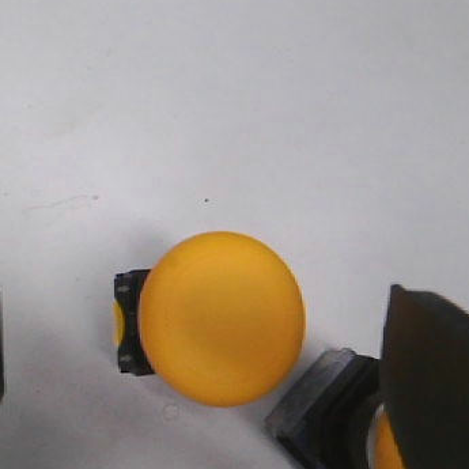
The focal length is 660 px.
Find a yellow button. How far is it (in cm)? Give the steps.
Position in the image: (222, 318)
Opposite edges: (210, 233), (210, 405)
Span in the image = 405 - 233 = 172 px
True span ~ 3.8 cm
Depth = focal length * true span / span in the image = 660 * 3.8 / 172 = 14.6 cm
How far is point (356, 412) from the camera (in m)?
0.182
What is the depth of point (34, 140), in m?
0.224
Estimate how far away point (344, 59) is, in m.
0.260
